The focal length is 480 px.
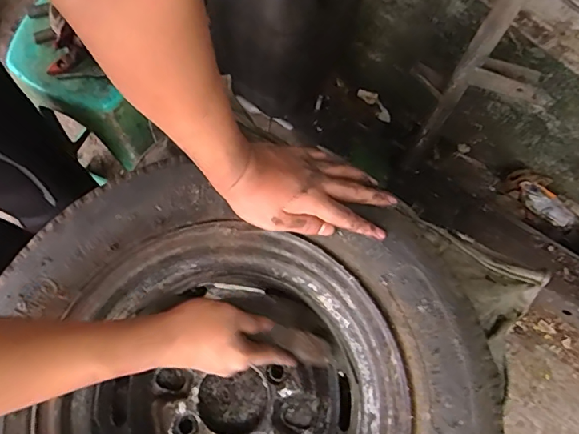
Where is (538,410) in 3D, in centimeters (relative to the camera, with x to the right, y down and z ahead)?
(52.1, 40.5, 103.0)

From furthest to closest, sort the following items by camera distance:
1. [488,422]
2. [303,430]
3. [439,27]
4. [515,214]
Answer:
[515,214]
[439,27]
[303,430]
[488,422]

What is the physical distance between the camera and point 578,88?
0.904m

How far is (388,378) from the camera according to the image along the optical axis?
17.61 inches

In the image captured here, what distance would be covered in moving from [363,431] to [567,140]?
2.701 feet

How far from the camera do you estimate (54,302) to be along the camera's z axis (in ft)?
1.466

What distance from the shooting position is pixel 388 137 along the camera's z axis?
120.1 centimetres

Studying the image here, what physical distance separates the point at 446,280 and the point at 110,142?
620 mm

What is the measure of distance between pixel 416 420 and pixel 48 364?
0.305m

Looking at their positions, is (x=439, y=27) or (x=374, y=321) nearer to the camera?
(x=374, y=321)

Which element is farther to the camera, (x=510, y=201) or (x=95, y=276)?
(x=510, y=201)

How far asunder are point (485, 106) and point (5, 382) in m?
1.032

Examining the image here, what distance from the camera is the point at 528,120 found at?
1.026 metres

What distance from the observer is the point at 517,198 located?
1108 millimetres

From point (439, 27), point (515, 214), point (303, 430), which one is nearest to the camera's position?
point (303, 430)

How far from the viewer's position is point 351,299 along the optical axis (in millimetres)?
470

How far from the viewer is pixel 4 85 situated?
0.569 meters

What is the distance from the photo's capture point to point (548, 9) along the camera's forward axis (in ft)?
2.610

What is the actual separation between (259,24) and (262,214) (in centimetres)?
49.3

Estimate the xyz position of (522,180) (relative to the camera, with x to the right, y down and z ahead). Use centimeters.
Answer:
(54.1, -8.5, 114.2)

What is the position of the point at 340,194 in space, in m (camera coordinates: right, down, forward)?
(0.048, -0.021, 0.460)

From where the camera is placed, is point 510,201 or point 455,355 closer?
point 455,355

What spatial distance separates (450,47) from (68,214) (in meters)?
0.824
